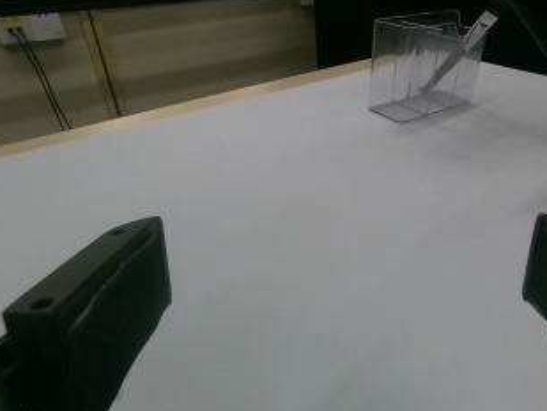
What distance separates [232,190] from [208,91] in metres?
1.440

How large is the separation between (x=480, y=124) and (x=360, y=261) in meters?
0.269

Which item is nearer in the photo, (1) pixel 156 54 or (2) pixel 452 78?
(2) pixel 452 78

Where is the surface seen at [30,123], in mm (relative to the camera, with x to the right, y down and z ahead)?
(-796, -272, 1341)

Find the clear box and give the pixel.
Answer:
(423, 68)

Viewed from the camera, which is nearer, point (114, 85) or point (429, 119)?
point (429, 119)

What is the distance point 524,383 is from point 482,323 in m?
0.036

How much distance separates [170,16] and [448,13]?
4.107ft

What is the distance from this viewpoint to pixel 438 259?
0.798ft

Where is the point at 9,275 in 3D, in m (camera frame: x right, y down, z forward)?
(-0.165, 0.044, 0.257)

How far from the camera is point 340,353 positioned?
0.193 meters

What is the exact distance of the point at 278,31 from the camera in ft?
5.610

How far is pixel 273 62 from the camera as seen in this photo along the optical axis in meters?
1.767

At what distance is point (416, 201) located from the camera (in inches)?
11.70

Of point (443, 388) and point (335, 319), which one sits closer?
point (443, 388)

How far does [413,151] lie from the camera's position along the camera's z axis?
36.5cm

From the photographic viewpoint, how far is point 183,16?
1470mm

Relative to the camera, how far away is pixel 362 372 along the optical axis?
0.183 m
